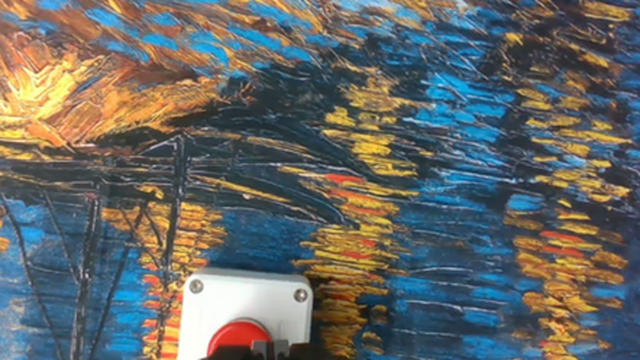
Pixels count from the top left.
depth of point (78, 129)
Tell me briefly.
Roughly 0.390 m from the viewpoint.

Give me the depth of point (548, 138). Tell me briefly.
The camera is 0.410 m from point (548, 138).

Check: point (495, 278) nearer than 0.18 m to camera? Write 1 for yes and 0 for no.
0

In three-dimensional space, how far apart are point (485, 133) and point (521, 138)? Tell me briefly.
roughly 0.022 m

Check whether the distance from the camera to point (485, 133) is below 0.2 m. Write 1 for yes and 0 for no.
0

